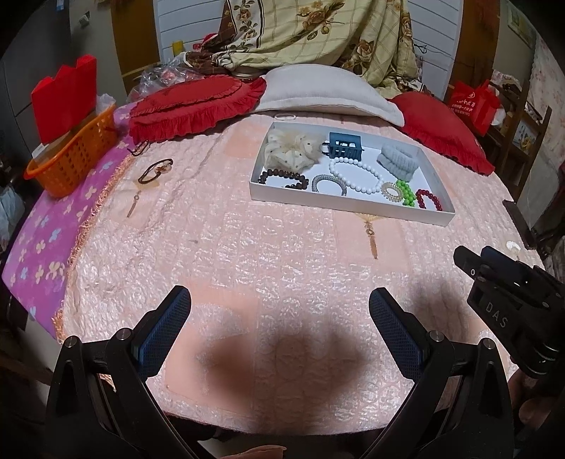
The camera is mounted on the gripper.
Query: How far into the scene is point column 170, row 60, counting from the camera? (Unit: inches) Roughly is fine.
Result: 33 in
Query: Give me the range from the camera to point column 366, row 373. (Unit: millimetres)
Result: 176 mm
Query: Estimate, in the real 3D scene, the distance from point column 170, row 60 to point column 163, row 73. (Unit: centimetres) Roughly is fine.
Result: 27 cm
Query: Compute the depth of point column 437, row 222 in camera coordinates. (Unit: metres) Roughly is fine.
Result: 0.29 m
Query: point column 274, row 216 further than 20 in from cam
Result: nope
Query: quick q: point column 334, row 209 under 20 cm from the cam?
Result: nope
